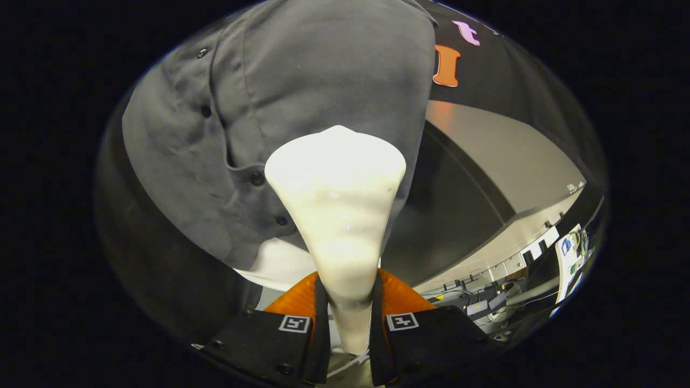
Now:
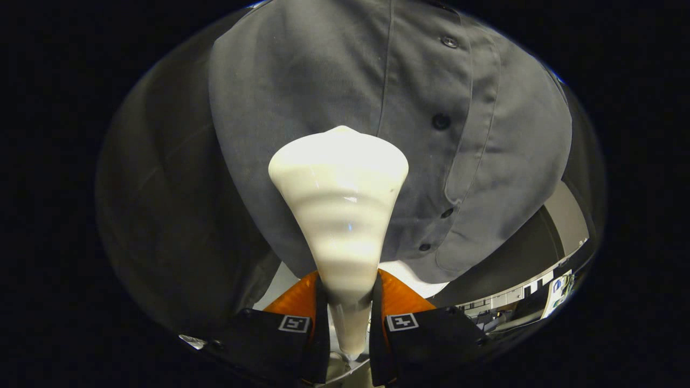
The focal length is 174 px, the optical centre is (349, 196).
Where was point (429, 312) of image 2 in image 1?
on the gripper
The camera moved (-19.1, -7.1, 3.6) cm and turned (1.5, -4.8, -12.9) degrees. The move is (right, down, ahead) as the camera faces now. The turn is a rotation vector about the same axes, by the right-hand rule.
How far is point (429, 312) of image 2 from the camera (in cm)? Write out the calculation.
Match in image 1: it moves with the camera, so can't triangulate
Depth ≈ 6.3 cm
